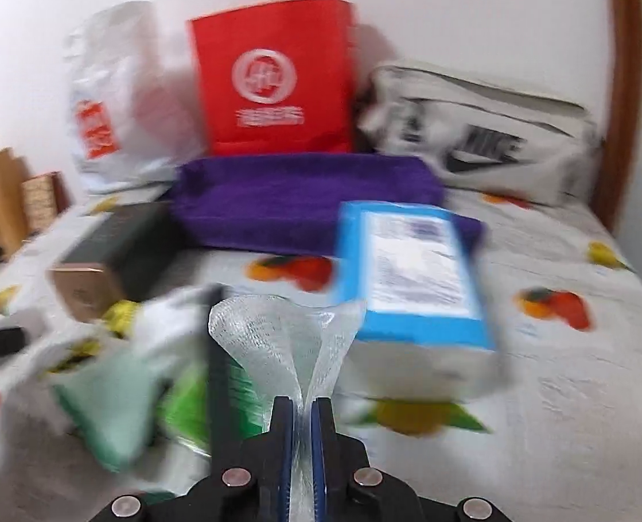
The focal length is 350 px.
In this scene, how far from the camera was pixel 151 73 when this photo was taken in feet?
1.508

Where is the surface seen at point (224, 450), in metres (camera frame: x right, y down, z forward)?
(-0.046, 0.089, 0.145)

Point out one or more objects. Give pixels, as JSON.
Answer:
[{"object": "clear white net sleeve", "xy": [283, 340]}]

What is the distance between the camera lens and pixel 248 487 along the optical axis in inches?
2.52

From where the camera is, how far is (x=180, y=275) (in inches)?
12.94

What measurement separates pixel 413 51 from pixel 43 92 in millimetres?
866

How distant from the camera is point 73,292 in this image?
25.8cm

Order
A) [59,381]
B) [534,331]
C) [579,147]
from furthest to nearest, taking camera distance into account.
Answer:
[579,147], [534,331], [59,381]

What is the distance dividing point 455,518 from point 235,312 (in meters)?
0.115

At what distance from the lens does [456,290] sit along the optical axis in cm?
20.5

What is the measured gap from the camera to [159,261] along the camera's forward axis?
0.319m

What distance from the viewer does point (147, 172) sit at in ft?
1.714

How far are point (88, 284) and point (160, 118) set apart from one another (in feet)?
1.158

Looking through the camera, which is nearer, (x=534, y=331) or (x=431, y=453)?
(x=431, y=453)

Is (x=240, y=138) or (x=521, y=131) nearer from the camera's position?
(x=521, y=131)

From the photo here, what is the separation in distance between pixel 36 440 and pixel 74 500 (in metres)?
0.068

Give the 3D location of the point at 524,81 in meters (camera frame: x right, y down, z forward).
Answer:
(0.358, -0.332, 0.494)

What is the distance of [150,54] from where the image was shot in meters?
0.441
